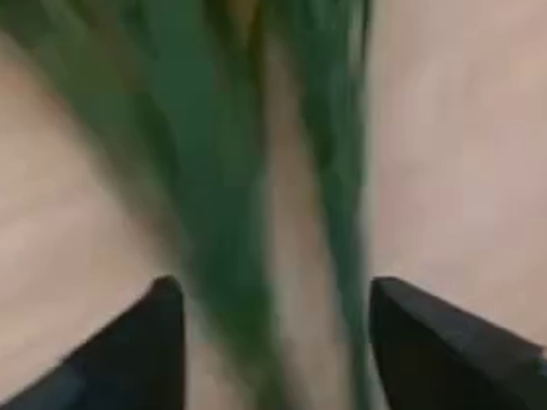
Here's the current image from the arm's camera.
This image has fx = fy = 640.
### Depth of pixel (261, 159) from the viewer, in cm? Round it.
Its depth is about 14cm.

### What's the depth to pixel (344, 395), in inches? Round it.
Depth: 5in.

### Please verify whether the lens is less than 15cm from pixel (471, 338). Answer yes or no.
yes

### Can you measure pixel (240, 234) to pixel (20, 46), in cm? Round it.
Around 7cm, point to point.

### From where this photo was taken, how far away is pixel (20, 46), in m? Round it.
Looks like 0.15m.

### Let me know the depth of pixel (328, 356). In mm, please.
That's 130mm.

